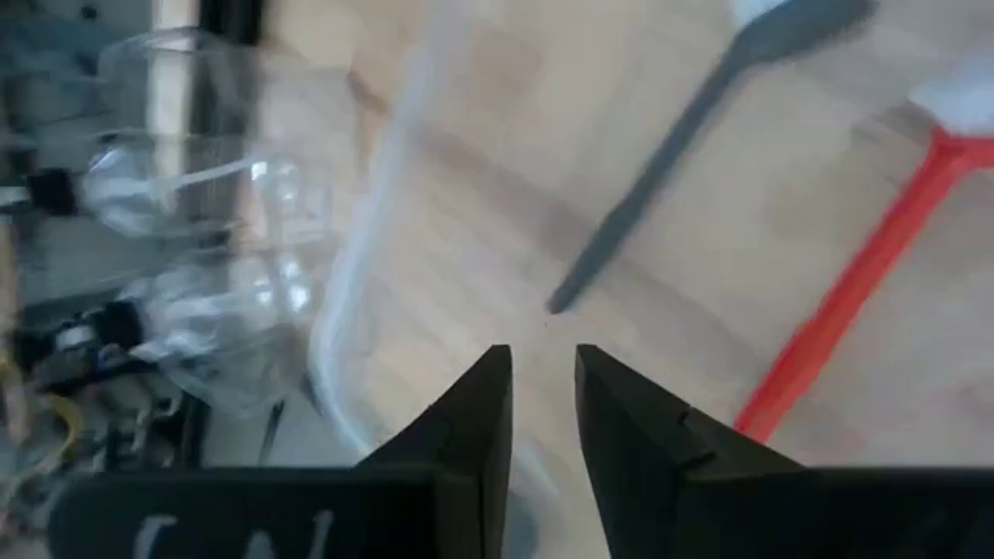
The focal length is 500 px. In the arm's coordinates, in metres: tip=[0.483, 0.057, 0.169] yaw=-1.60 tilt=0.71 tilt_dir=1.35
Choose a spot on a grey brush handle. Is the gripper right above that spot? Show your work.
Grey brush handle: at (623, 218)
Where the gripper would land: (759, 262)
Offset right in the picture ≈ -0.069 m
Offset up in the picture ≈ 0.017 m
Picture right, in the arm's axes = (cos(yaw), sin(yaw)) = (cos(-1.60), sin(-1.60)) = (-0.029, -1.000)
Picture up, in the arm's axes = (-sin(yaw), cos(yaw)) = (1.000, -0.029)
Move = offset right × picture right + offset up × picture up = -0.069 × (-0.029, -1.000) + 0.017 × (1.000, -0.029) = (0.019, 0.069) m
Goal = tip + move = (0.483, 0.057) + (0.019, 0.069) = (0.502, 0.126) m
Length of the move = √(0.019² + 0.069²) = 0.072 m
Lined up (within 0.02 m)? 0.072 ≥ 0.02, so no
